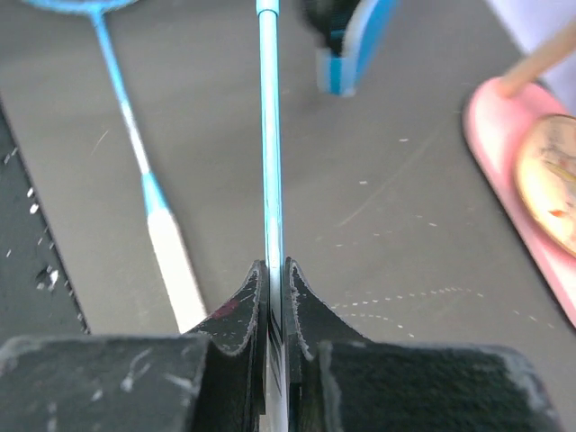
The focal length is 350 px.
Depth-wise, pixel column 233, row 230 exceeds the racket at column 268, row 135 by 22 cm.
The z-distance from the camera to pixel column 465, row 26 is 55 cm.
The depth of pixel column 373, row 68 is 47 cm.
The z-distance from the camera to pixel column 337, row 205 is 40 cm.
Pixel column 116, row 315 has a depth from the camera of 31 cm.
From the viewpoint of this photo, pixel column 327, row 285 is 37 cm away.
